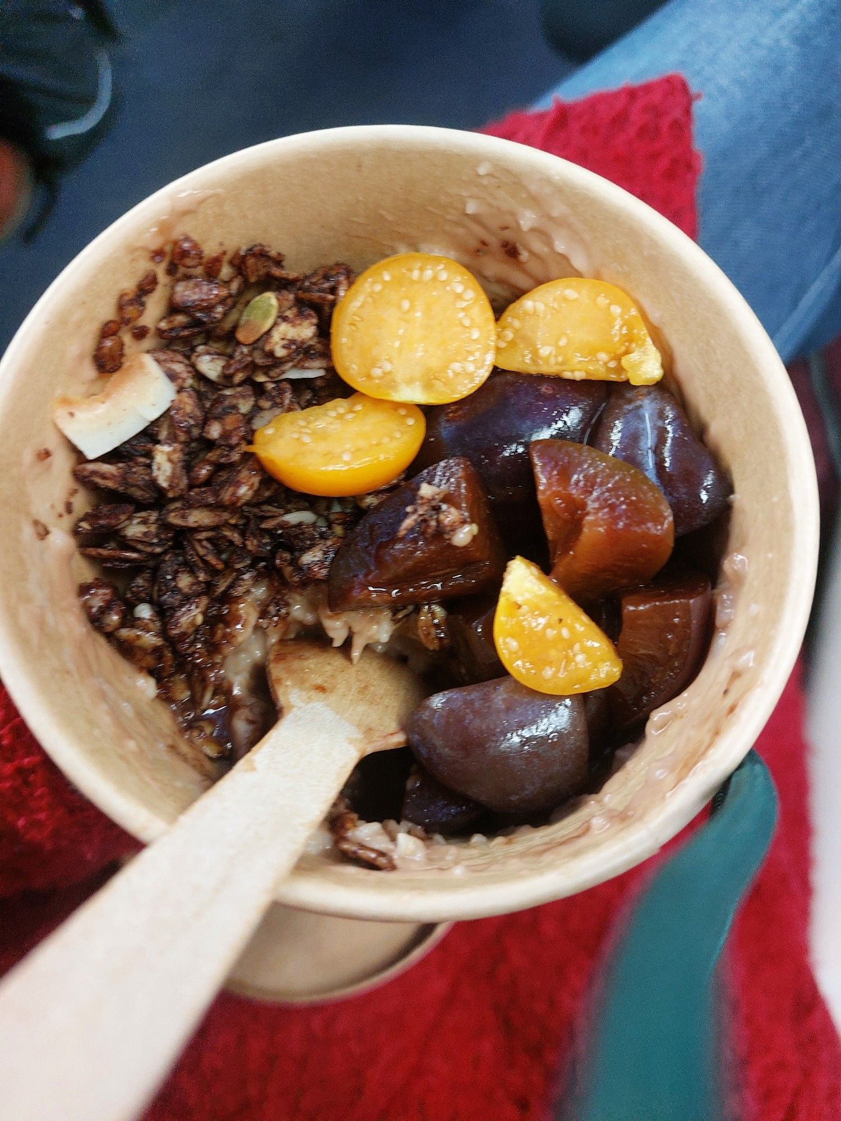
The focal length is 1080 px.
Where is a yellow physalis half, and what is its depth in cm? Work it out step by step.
Location: (341, 445)
Edge pixels: (258, 456), (424, 431)
Size in pixels = sqrt((424 - 258)^2 + (456 - 431)^2) = 168 px
Physical size: about 1.9 cm
Depth = focal length * physical size / size in pixels = 1080 * 1.9 / 168 = 12.2 cm
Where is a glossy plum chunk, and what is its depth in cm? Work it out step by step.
Location: (511, 432)
Edge pixels: (419, 466), (603, 383)
Size in pixels = sqrt((603 - 419)^2 + (466 - 383)^2) = 202 px
Physical size: about 2.3 cm
Depth = focal length * physical size / size in pixels = 1080 * 2.3 / 202 = 12.3 cm
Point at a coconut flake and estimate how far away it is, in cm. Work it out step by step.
Location: (115, 407)
Edge pixels: (67, 438), (166, 375)
Size in pixels = sqrt((166 - 67)^2 + (438 - 375)^2) = 117 px
Physical size: about 1.3 cm
Depth = focal length * physical size / size in pixels = 1080 * 1.3 / 117 = 12.0 cm
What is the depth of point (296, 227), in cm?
12.5
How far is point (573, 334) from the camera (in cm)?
12.3
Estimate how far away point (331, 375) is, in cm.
12.9
